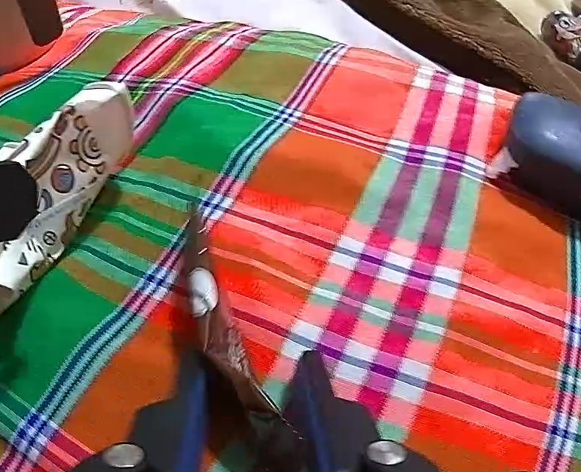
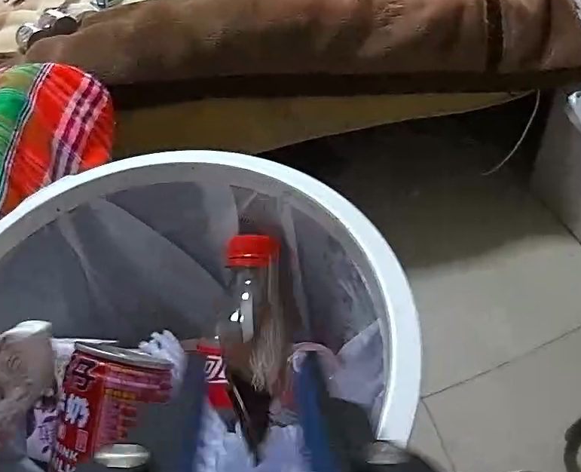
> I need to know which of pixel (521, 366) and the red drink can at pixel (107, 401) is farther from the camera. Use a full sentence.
Seen from the camera, of pixel (521, 366) and the red drink can at pixel (107, 401) the further one is pixel (521, 366).
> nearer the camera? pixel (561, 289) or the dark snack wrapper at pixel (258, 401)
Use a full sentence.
Comparing how far pixel (561, 289) and the dark snack wrapper at pixel (258, 401) are from the camera, the nearer is the dark snack wrapper at pixel (258, 401).
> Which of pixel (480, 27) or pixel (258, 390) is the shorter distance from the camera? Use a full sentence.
When pixel (480, 27) and pixel (258, 390) are compared by distance to the camera, the closer is pixel (258, 390).
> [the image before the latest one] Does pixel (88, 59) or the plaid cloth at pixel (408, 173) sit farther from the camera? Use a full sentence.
Depth comparison of pixel (88, 59) and the plaid cloth at pixel (408, 173): the farther is pixel (88, 59).
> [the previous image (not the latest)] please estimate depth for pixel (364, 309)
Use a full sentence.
The distance from the camera to pixel (364, 309) comes out to 14.3 cm.
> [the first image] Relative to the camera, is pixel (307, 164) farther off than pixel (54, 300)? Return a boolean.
true
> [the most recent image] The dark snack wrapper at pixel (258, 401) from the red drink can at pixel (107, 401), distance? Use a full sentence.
Between the dark snack wrapper at pixel (258, 401) and the red drink can at pixel (107, 401), the distance is 7.7 cm.
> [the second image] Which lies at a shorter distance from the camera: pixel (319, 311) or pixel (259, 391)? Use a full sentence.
When pixel (319, 311) and pixel (259, 391) are compared by distance to the camera, the closer is pixel (259, 391).
